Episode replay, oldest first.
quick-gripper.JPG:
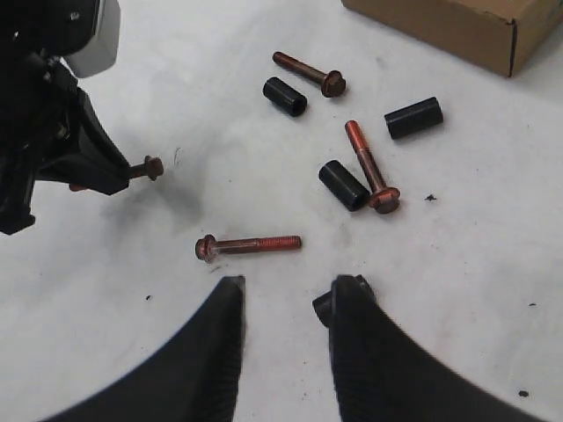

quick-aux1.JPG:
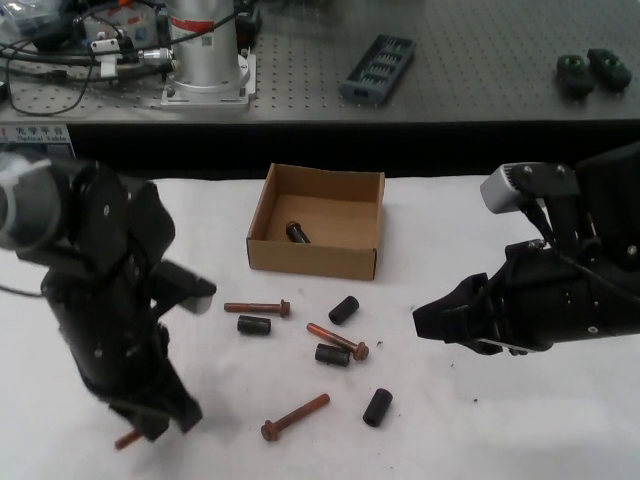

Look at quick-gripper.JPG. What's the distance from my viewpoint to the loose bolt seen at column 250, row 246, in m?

It's about 0.295 m away.

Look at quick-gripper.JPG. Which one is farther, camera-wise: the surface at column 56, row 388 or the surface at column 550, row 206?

The surface at column 56, row 388, I'd say.

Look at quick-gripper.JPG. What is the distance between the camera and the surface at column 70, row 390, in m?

The surface at column 70, row 390 sits about 0.313 m away.

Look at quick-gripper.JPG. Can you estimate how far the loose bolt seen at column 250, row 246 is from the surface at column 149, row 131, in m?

approx 0.160 m

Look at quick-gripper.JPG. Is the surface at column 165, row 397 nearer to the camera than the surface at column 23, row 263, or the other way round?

That's the surface at column 165, row 397.

